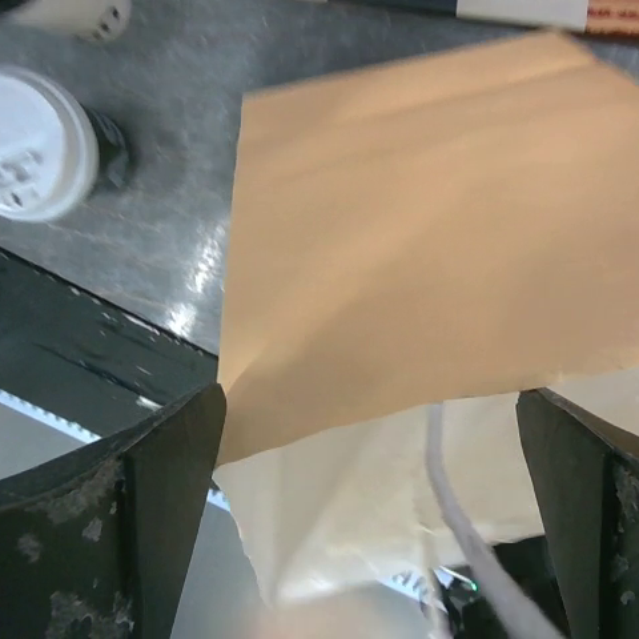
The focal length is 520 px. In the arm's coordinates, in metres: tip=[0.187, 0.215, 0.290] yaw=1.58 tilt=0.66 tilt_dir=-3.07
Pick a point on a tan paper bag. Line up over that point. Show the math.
Tan paper bag: at (490, 220)
Where the gripper would land: (370, 390)
Error right in the image ≈ 0.042 m
Error up in the image ≈ 0.048 m
Image right, in the arm's axes = (cos(yaw), sin(yaw)) = (cos(1.58), sin(1.58)) = (-0.009, 1.000)
Image up, in the arm's axes = (-sin(yaw), cos(yaw)) = (-1.000, -0.009)
Move = error right * image right + error up * image up = 0.042 * (-0.009, 1.000) + 0.048 * (-1.000, -0.009) = (-0.048, 0.042) m
Target = tip + move = (0.187, 0.215) + (-0.048, 0.042) = (0.139, 0.257) m
Length of the move = sqrt((-0.048)^2 + 0.042^2) = 0.064 m
Lined up to begin with (within 0.02 m)? 0.064 >= 0.02, so no
